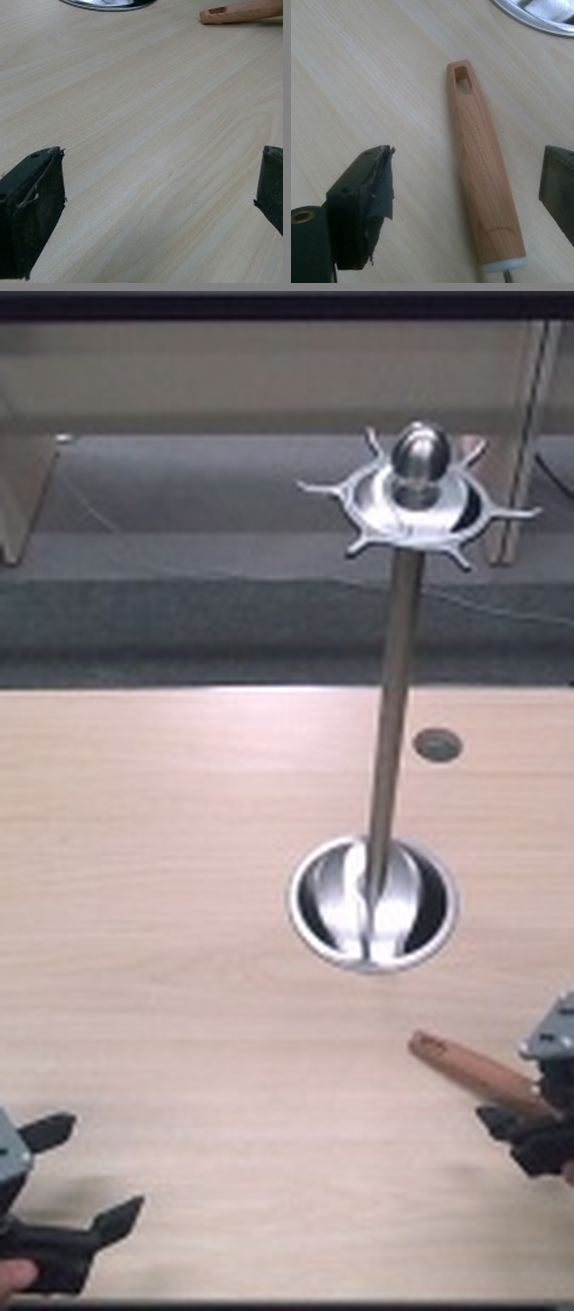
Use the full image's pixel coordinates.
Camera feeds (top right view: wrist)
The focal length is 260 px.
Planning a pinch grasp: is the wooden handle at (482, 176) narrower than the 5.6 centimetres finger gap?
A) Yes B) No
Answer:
A) Yes
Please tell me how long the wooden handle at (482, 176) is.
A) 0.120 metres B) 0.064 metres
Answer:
A) 0.120 metres
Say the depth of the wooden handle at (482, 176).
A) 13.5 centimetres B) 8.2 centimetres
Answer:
A) 13.5 centimetres
